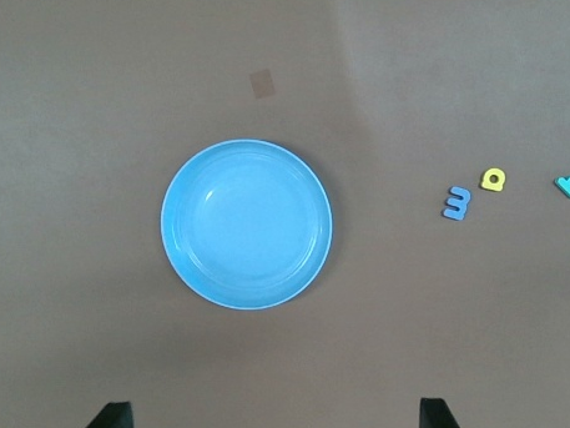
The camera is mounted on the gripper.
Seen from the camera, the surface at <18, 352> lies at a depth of 623 mm.
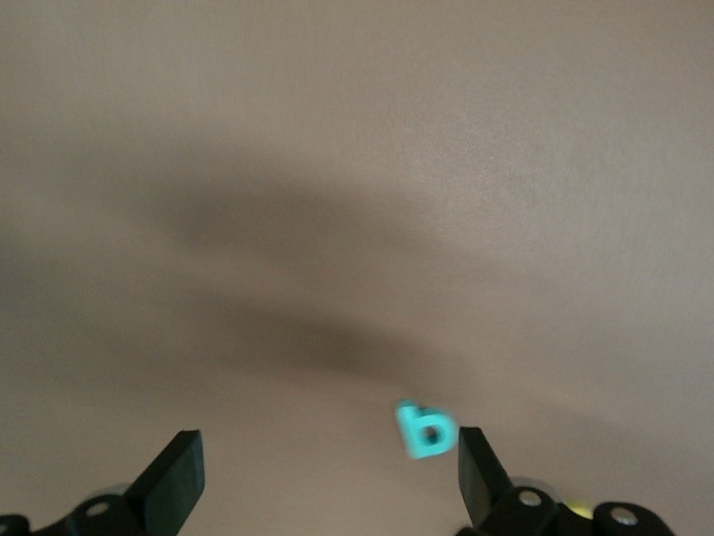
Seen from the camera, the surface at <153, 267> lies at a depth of 222 mm.
